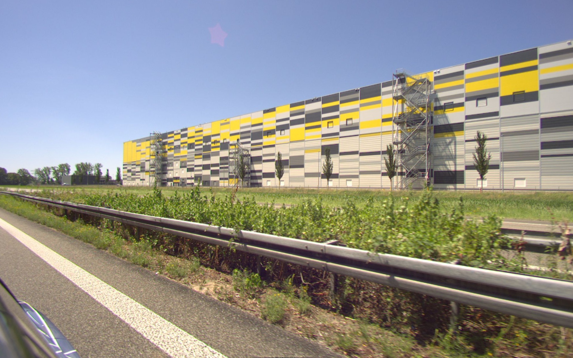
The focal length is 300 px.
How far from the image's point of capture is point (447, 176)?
225 feet

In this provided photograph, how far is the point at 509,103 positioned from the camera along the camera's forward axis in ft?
201

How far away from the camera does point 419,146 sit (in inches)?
2857

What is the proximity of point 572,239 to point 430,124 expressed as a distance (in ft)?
249

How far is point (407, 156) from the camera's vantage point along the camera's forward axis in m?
74.6

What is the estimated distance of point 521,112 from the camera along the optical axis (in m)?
60.0

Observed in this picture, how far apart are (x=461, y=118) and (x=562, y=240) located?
74448mm

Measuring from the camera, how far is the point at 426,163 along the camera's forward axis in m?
71.5

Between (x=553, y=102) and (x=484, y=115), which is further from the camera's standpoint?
(x=484, y=115)

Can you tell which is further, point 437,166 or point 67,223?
point 437,166

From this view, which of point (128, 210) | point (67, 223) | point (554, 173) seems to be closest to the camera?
point (128, 210)

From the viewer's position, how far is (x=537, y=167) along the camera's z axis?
191ft

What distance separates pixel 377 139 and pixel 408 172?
13.5 meters

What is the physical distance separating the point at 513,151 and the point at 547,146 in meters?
5.28

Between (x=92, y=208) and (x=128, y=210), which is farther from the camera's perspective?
(x=92, y=208)

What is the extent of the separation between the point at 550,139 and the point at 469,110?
602 inches

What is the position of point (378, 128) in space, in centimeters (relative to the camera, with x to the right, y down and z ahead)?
(2576, -1292, 7975)

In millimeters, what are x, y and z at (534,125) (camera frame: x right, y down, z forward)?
(49606, -9965, 58566)

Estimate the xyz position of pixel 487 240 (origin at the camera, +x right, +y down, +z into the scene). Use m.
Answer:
(2.18, 0.64, 3.16)

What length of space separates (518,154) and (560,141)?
21.3 ft

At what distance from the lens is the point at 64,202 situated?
37.8 ft

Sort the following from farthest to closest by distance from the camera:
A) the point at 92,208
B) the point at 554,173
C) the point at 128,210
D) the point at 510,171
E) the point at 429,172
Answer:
1. the point at 429,172
2. the point at 510,171
3. the point at 554,173
4. the point at 92,208
5. the point at 128,210

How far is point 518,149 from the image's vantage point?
60061mm
